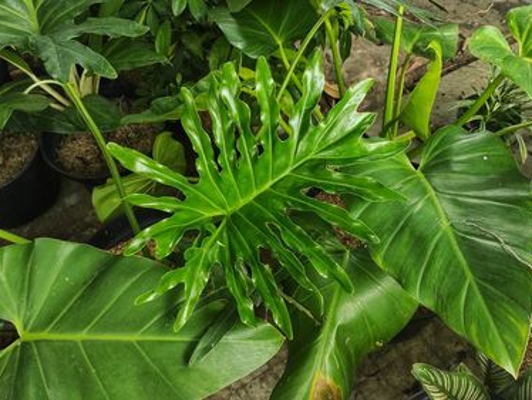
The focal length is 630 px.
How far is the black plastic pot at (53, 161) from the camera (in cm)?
177.1
